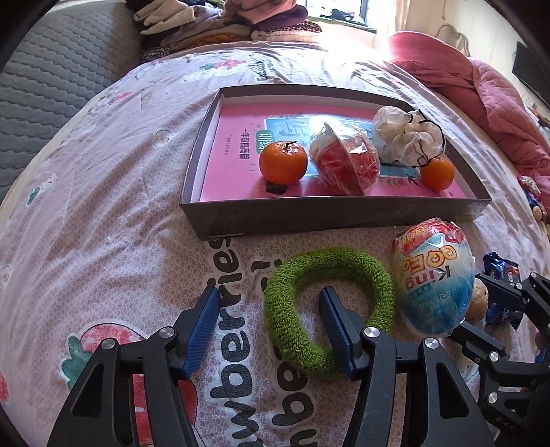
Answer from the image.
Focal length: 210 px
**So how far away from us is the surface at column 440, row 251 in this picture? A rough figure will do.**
8 centimeters

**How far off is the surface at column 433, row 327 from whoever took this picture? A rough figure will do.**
8 centimeters

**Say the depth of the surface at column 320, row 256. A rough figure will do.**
12 centimeters

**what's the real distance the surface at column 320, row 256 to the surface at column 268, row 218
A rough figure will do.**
4 centimeters

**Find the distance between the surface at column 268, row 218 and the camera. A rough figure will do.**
13 centimeters

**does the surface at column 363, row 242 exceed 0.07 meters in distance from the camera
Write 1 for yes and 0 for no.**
1

